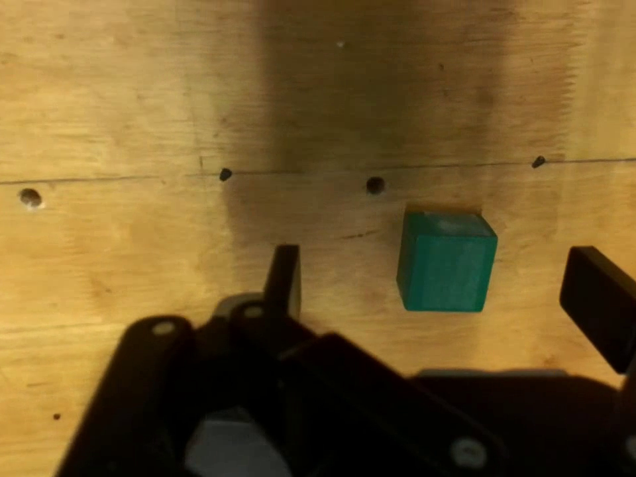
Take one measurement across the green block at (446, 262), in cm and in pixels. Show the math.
Real span: about 4.5 cm
Edges: (445, 310), (448, 212)
Span in pixels = sqrt((448 - 445)^2 + (310 - 212)^2) = 98 px
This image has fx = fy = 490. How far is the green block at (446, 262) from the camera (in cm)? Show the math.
Depth = focal length * real span / span in pixels = 490 * 4.5 / 98 = 22.5 cm
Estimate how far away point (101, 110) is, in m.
0.209
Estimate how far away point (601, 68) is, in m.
0.212
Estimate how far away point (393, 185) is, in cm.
22.7
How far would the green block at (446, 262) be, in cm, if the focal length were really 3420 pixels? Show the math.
Depth = focal length * real span / span in pixels = 3420 * 4.5 / 98 = 157.0 cm
